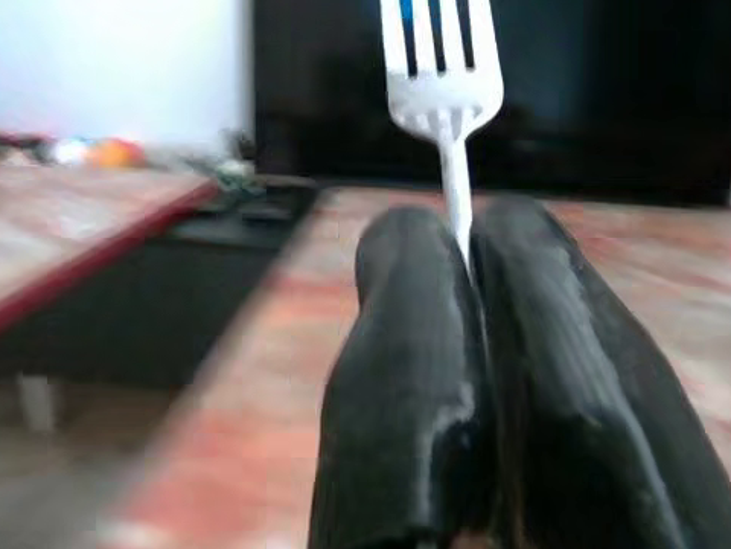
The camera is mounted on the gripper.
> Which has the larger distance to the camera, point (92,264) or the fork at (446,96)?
point (92,264)
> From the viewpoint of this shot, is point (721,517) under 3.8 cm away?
No
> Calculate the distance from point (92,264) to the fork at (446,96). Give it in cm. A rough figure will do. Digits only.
60
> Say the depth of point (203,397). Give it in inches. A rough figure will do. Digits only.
15
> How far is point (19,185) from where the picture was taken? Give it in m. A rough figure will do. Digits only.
0.86
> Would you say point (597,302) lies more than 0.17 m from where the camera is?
No
